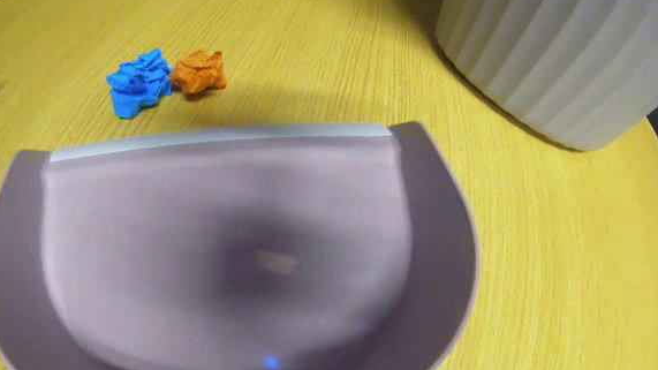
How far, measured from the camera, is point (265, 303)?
0.138 meters

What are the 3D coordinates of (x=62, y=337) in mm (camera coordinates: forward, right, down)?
(106, -105, 66)

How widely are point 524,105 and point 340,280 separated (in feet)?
0.613

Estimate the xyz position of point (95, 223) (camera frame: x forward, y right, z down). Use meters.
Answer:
(0.138, -0.102, 0.015)

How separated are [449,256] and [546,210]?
110 mm

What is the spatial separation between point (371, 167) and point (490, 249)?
79 millimetres

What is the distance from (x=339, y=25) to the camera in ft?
0.897

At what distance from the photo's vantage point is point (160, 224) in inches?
5.66

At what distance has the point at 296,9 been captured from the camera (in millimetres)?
281

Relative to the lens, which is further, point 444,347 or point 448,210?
point 448,210

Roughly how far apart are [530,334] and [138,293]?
0.626ft

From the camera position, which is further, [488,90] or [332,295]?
[488,90]

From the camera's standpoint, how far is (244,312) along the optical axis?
13.4 centimetres

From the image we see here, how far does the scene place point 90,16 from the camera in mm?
255

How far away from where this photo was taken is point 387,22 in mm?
293

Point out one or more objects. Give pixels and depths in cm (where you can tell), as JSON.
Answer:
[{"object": "garbage bin", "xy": [564, 39]}, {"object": "table", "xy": [535, 299], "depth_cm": 16.9}, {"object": "dustpan", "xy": [224, 264], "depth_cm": 14.2}]

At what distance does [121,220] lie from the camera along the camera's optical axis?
141mm

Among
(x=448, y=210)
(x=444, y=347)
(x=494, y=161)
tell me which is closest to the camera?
(x=444, y=347)
